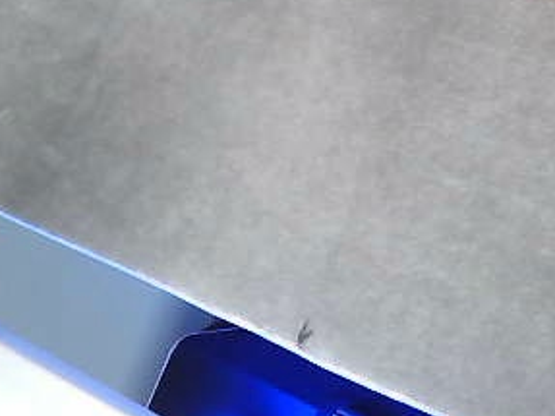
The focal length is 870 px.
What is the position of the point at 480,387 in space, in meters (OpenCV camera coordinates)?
(0.072, 0.064, 0.317)

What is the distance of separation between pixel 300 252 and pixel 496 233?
0.253 feet

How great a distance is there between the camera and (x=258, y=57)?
0.370 m

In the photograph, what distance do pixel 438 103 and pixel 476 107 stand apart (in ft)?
0.050

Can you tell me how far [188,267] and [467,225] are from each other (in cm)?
11.7

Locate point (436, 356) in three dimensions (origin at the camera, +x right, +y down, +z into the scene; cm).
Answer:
(5.8, 5.4, 32.4)

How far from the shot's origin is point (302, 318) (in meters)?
0.346

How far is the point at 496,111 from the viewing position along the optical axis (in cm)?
32.7

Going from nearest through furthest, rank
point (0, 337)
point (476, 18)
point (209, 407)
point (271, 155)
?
1. point (476, 18)
2. point (271, 155)
3. point (0, 337)
4. point (209, 407)

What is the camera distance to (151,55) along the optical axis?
1.283ft

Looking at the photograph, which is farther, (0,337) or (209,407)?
(209,407)

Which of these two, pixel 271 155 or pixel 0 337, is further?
pixel 0 337

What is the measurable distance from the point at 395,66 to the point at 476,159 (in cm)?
5.1

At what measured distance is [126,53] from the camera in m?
0.396

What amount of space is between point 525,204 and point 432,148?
4.1 cm

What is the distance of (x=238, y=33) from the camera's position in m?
0.375

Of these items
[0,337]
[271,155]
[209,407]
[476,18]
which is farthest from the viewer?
[209,407]

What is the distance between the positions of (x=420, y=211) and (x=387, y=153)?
0.027 meters

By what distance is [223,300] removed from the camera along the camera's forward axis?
36.1cm

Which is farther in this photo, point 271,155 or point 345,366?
point 271,155

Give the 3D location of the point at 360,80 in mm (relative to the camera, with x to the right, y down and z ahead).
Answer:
(34, -52, 350)

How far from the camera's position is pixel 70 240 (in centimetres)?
39.3

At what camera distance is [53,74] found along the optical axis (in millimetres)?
410
